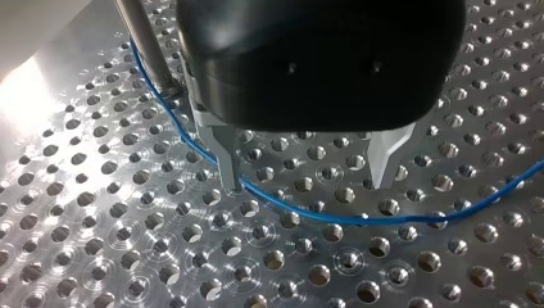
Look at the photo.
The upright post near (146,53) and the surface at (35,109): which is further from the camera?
surface at (35,109)

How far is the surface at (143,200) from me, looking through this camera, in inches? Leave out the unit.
8

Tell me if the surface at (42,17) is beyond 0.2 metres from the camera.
yes

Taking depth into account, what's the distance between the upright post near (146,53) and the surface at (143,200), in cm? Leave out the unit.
8

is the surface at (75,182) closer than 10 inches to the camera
yes

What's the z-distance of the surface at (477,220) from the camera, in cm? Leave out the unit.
17

